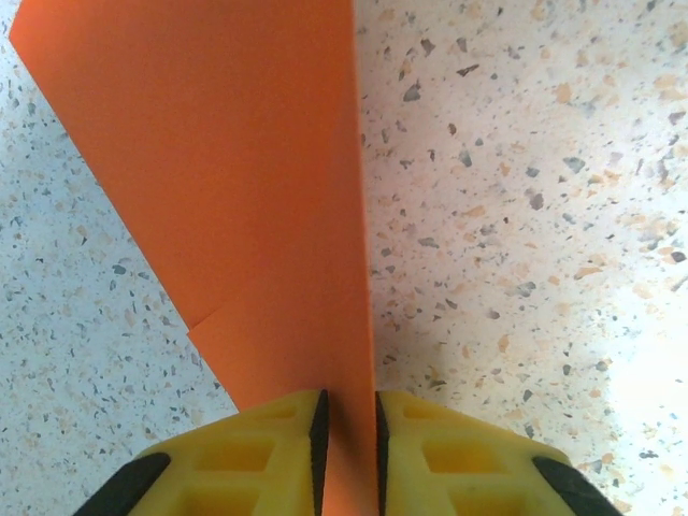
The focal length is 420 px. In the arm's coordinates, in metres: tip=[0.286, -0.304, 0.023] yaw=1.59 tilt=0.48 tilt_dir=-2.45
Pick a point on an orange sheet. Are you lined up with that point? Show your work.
Orange sheet: pixel (209, 112)
Spot straight below the gripper: (351, 408)
Gap right in the picture ≈ -0.040 m
Gap up in the picture ≈ 0.070 m
Picture right, in the arm's axes = (cos(yaw), sin(yaw)) = (cos(1.59), sin(1.59)) = (-0.019, 1.000)
Picture up, in the arm's axes = (-sin(yaw), cos(yaw)) = (-1.000, -0.019)
Move = gap right × picture right + gap up × picture up = -0.040 × (-0.019, 1.000) + 0.070 × (-1.000, -0.019) = (-0.069, -0.041) m
New position = tip + move = (0.286, -0.304) + (-0.069, -0.041) = (0.217, -0.345) m
Distance to move = √((-0.069)² + (-0.041)²) = 0.080 m
Lined up (within 0.02 m)? 0.080 ≥ 0.02, so no
